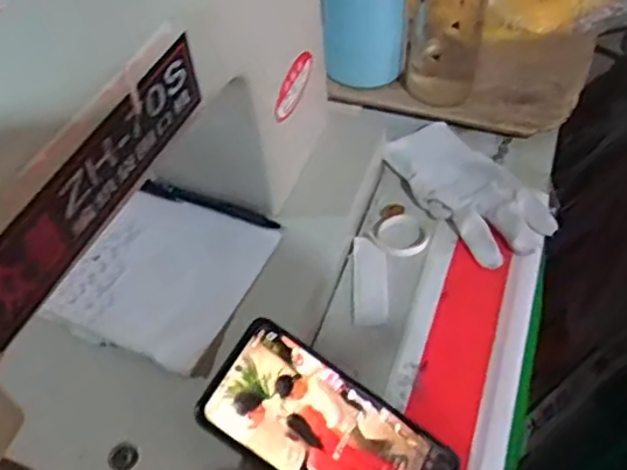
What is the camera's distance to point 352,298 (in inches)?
21.08

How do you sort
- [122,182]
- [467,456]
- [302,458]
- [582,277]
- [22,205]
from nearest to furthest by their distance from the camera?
[22,205] < [122,182] < [302,458] < [467,456] < [582,277]

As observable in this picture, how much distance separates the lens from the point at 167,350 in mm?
456

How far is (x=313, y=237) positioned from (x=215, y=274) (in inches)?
3.43

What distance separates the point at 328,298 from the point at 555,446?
29.89 inches

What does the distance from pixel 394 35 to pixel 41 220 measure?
45.4cm

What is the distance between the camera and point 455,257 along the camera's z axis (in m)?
0.559

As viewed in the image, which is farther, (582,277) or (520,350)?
(582,277)

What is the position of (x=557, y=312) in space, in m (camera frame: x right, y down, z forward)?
(0.429, 0.136, 1.167)

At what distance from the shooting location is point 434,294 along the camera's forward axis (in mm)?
542

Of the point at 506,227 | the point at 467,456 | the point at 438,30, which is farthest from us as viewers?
the point at 438,30

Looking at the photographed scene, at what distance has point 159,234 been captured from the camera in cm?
51.5

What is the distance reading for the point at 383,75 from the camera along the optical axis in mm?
660

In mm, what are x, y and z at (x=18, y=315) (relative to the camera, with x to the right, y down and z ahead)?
(-117, 31, 272)

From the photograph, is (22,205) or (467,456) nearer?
(22,205)

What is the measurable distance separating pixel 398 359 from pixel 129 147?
0.912ft

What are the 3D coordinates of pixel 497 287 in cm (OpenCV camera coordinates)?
(15.1, 4.2, 54.2)

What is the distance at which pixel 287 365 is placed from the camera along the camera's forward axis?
43.6cm

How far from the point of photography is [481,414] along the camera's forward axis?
47.4 cm

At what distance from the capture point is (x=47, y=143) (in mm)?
262

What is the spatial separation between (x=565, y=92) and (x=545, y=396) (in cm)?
66.5

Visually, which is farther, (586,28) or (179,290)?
(586,28)

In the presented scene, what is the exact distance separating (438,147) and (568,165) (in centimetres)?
51.8
